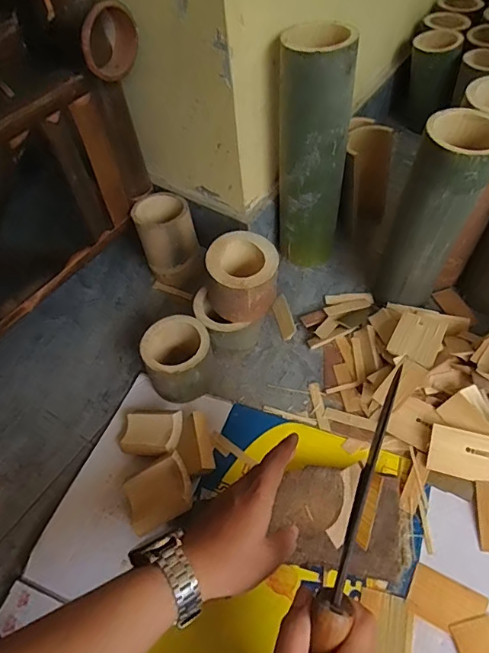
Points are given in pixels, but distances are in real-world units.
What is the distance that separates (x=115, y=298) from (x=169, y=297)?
90mm

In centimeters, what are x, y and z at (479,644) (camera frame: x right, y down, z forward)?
(22.5, 30.5, 44.2)

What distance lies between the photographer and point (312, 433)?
57.9 cm

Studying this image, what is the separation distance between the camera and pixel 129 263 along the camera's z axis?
2.607ft

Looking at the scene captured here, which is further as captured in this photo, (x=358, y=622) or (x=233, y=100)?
(x=233, y=100)

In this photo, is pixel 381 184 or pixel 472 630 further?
pixel 381 184

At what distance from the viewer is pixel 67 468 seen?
23.05 inches

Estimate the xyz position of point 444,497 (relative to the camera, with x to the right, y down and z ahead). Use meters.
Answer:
(0.227, 0.194, 0.525)

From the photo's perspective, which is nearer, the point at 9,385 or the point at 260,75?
the point at 260,75

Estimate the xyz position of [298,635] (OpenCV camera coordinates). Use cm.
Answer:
(3.9, 22.2, 33.3)

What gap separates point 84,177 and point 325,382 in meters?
0.425

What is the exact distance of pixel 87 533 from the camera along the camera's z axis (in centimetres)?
52.8

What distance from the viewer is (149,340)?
2.007ft

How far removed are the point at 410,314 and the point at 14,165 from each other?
533mm

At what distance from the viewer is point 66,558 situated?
0.513 metres

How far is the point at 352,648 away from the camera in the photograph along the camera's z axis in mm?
323

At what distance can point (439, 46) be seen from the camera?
86.5 cm

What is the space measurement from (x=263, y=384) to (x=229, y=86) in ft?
1.242

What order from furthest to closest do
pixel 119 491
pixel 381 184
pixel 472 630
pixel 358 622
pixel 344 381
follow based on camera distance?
pixel 381 184 → pixel 344 381 → pixel 119 491 → pixel 472 630 → pixel 358 622

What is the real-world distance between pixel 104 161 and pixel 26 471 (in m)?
0.423

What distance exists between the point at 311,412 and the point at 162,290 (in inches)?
12.76

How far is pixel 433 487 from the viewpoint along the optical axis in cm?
53.2

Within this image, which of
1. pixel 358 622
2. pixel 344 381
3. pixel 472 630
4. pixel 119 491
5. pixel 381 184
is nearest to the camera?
pixel 358 622
